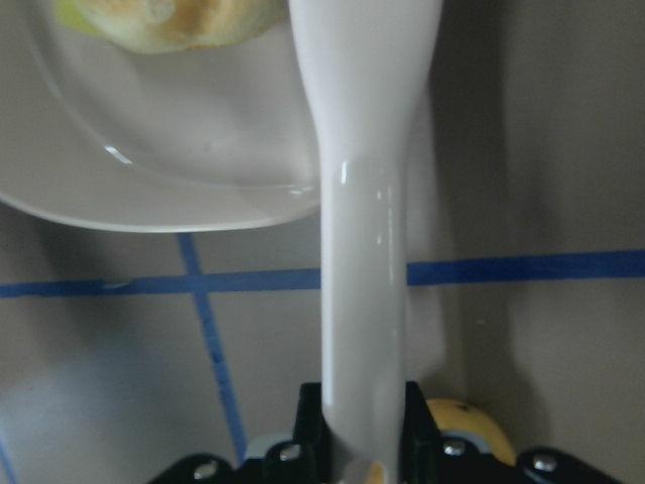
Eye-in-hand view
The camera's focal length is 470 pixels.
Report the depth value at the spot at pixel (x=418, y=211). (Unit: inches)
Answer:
Depth: 7.1 in.
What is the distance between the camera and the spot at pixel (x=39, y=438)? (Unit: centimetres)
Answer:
About 32.5 cm from the camera.
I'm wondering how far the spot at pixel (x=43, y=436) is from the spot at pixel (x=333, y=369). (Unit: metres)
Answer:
Straight line: 0.299 m.
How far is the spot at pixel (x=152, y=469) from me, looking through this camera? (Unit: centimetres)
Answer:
I'd say 29.3 cm.
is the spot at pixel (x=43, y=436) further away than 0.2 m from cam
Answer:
yes
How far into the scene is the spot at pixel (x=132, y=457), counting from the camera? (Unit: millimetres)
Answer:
That's 295 mm.
